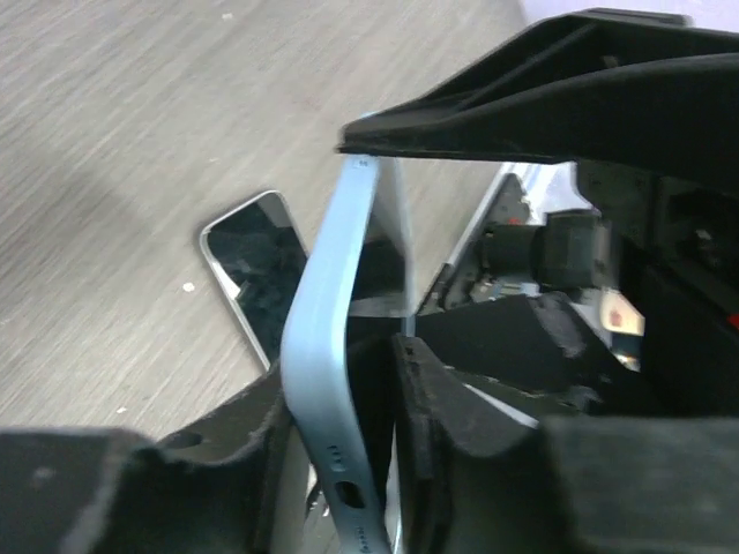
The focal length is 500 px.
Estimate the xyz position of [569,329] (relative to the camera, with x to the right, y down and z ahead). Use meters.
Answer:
(0.073, 0.019, 0.182)

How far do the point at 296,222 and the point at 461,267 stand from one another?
21.2 centimetres

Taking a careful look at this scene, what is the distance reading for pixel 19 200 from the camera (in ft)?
0.797

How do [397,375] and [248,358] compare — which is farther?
[248,358]

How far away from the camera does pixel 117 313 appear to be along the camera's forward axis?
0.921ft

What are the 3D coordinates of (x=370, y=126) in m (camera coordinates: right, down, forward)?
(0.000, -0.047, 0.154)

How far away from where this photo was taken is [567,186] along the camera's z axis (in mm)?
683

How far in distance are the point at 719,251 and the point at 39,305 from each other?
28.9cm

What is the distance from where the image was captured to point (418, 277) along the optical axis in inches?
18.90

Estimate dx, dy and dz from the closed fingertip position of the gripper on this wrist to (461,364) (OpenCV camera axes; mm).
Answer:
(36, 12, 25)

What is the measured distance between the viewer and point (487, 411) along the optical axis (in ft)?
0.280

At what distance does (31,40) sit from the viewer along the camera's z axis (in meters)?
0.242

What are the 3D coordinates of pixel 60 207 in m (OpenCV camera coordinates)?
(-0.160, -0.036, 0.256)

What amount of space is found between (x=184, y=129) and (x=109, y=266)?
0.093 metres

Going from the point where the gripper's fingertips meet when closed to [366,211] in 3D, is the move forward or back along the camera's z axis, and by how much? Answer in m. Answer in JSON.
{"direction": "back", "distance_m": 0.021}

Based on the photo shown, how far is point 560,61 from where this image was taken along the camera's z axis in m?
0.138

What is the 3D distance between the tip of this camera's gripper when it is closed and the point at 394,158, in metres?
0.058

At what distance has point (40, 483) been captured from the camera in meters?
0.031

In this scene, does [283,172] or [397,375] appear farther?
[283,172]

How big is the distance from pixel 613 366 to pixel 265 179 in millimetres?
256

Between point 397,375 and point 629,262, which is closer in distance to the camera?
point 397,375

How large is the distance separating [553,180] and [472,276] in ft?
0.739

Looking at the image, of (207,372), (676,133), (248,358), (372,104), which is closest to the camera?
(676,133)

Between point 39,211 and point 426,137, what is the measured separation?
8.42 inches

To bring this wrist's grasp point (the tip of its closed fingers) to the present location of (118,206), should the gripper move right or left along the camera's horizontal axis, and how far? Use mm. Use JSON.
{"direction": "left", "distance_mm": 136}

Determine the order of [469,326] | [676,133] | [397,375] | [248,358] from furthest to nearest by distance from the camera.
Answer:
[248,358] → [469,326] → [397,375] → [676,133]

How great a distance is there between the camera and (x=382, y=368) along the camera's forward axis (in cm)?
12.4
